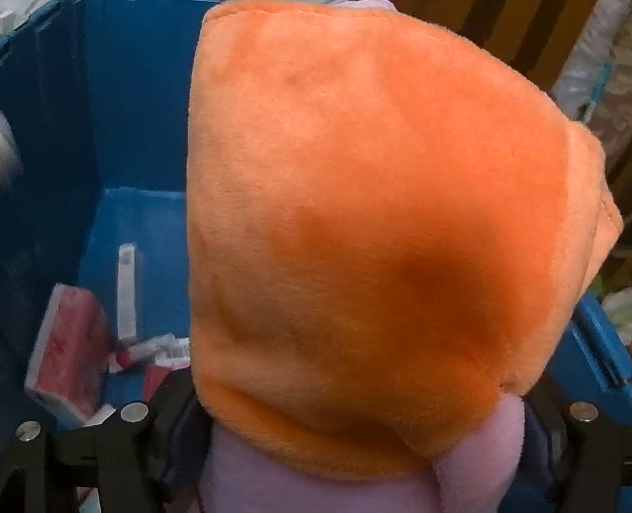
What distance is the surface at 143,2 from the camera at, in mm? No need to be exact. Answer in JSON.
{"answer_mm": 307}

Depth reading at the surface at 300,82, in mm? No need to be exact. Answer in JSON.
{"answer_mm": 69}

How far off is the surface at 134,251 from whoever took this picture, in mm? No need to be exact. Answer in JSON.
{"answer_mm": 385}

What distance is there between the surface at 31,126 and the surface at 300,82, in mm? No need to be exact. Answer in JSON.
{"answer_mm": 306}

Find the depth of the surface at 290,97. Measure in mm. No need to be exact. Answer in JSON.
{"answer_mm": 69}

I need to know which of the surface at 585,512 and the surface at 120,300 is farther from the camera. Answer in JSON.
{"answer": "surface at 120,300"}

